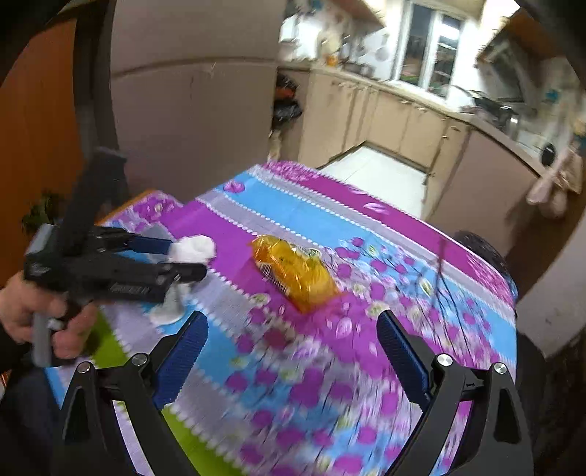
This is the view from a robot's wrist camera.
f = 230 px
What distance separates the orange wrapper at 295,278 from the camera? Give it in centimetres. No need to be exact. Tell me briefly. In this image, the depth of the orange wrapper at 295,278 is roughly 23 cm.
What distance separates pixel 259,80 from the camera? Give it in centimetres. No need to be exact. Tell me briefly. In this image, the depth of pixel 259,80 is roughly 62 cm.
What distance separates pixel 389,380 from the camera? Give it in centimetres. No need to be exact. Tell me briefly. In this image, the depth of pixel 389,380 is roughly 18 cm.
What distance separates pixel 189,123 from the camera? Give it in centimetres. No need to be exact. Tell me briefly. In this image, the depth of pixel 189,123 is roughly 53 cm.
